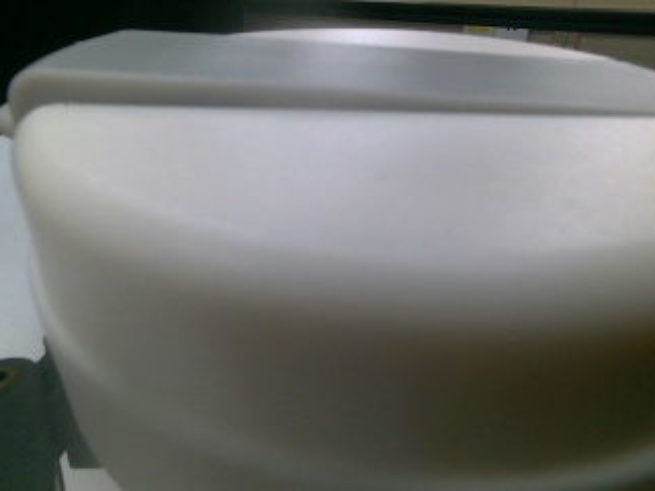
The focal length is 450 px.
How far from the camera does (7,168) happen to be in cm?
40.2

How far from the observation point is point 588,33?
1.20 m

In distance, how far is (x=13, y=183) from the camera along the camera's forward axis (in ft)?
1.23

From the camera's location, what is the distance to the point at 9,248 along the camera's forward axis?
286mm

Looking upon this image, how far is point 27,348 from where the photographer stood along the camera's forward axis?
0.21 metres

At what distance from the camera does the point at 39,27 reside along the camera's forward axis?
0.88m
